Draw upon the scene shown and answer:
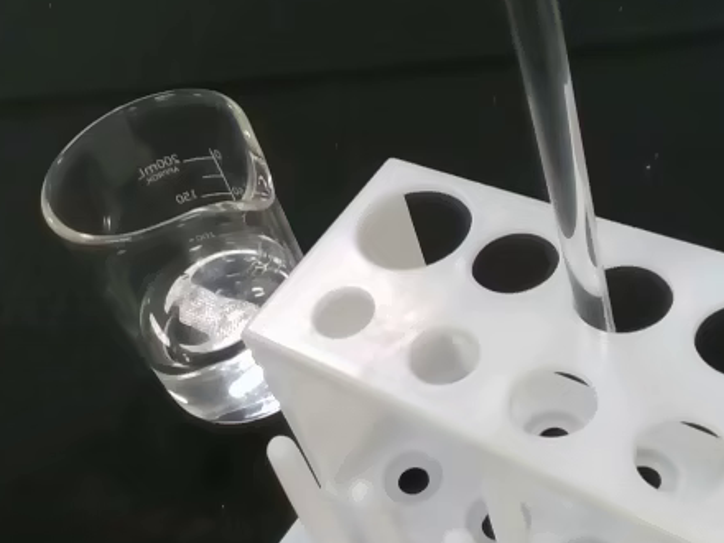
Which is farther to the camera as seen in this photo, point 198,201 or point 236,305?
point 198,201

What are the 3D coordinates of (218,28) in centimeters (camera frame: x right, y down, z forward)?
(-7.6, -12.9, 53.2)

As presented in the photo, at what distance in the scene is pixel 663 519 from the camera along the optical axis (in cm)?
19.9

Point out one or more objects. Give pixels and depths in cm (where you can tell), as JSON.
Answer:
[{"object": "white test tube rack", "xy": [584, 446], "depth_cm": 21.4}, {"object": "glass rod", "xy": [555, 117]}]

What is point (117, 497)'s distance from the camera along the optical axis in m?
0.344

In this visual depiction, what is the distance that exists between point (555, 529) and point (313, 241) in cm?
16.4

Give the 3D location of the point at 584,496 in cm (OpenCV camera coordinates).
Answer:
(4.6, 4.6, 20.9)

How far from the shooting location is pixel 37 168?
48.9cm

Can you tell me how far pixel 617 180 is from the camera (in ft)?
1.263

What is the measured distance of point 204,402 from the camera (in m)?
0.345

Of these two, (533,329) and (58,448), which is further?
(58,448)

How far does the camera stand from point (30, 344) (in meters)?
0.406

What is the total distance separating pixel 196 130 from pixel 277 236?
0.162 feet

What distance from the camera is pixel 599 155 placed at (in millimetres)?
397

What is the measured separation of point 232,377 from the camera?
33.3 cm

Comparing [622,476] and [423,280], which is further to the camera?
[423,280]

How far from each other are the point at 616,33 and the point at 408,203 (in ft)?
0.676

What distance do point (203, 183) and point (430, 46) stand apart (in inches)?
6.65
